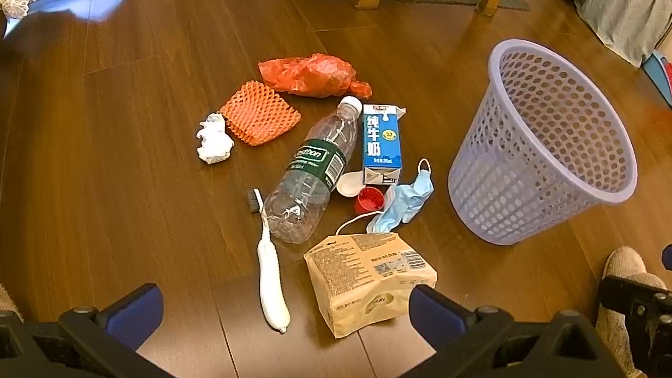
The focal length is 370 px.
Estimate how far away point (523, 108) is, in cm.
45.5
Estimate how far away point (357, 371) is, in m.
0.374
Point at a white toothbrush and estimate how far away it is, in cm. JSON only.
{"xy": [272, 270], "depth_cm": 41.2}
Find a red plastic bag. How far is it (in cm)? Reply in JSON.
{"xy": [312, 75], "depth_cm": 51.4}
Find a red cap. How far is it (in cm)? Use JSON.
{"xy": [370, 199], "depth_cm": 47.6}
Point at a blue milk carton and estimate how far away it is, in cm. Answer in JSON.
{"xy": [380, 144], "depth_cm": 47.1}
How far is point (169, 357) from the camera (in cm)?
36.3
